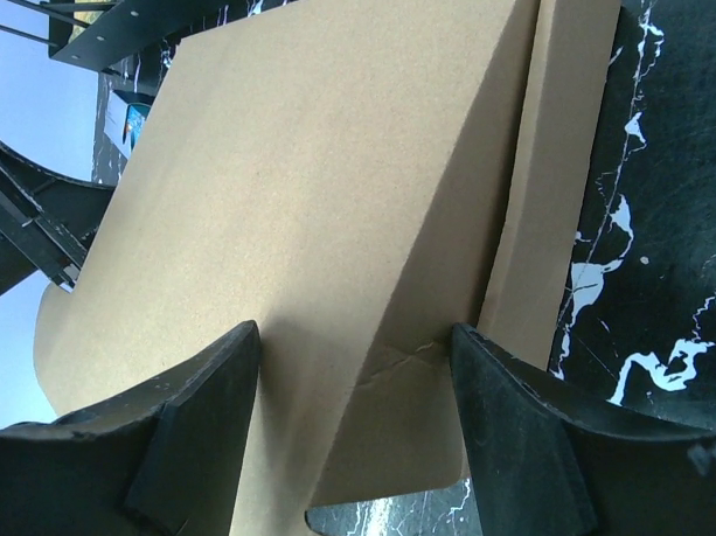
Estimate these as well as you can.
What's the camera depth reading for the surface at [588, 496] in inches?

roughly 2.4 inches

Give me the depth of the surface at [300, 98]. [inches]

roughly 7.3 inches

In the actual world, the surface at [300, 98] is how far from the surface at [136, 258] in inches?

roughly 5.0 inches

Looking from the camera, how much further away is the surface at [35, 27] than the surface at [363, 401] in inches?

roughly 18.3 inches

Let me know whether the surface at [57, 192] is farther from the camera than 7 inches. Answer yes or no.

yes

camera to the surface at [429, 154] distance pls
[inches]

roughly 5.3 inches

How far is the surface at [136, 258] from me, looking through this camera in inches?

roughly 9.5 inches

Now find how far the surface at [57, 192] is from the surface at [363, 401]. [inches]

roughly 10.6 inches

